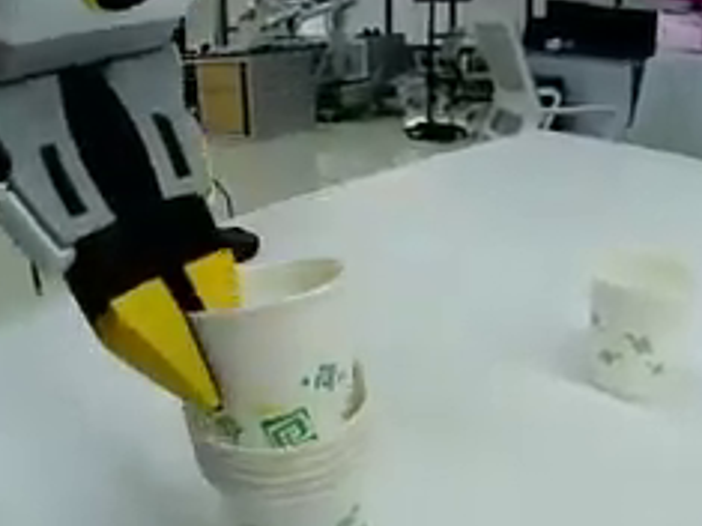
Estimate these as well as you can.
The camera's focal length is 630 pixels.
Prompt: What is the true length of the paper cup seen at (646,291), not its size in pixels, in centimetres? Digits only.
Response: 10.0

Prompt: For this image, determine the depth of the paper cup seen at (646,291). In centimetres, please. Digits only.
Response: 37.7

